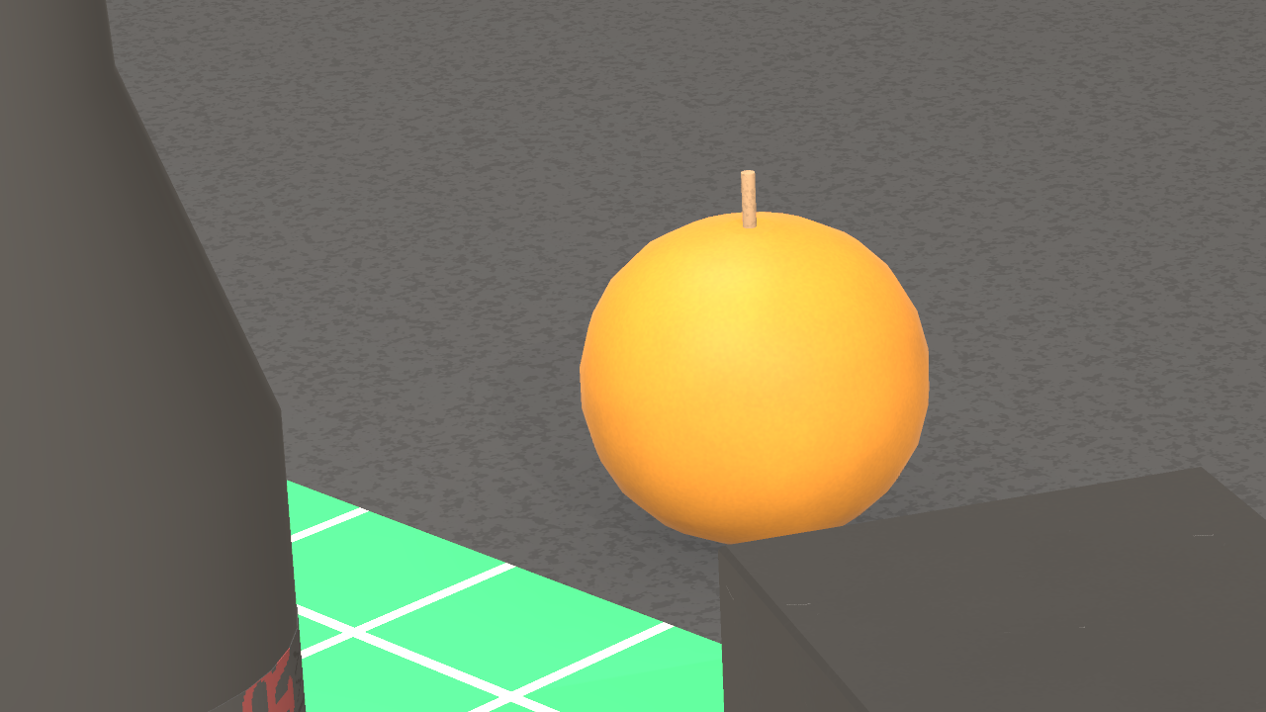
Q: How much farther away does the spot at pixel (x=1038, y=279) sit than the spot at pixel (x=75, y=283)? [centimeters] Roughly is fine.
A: About 46 centimeters.
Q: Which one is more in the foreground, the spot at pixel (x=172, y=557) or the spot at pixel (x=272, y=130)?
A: The spot at pixel (x=172, y=557).
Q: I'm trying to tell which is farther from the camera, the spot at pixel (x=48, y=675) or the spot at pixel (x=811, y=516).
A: The spot at pixel (x=811, y=516).
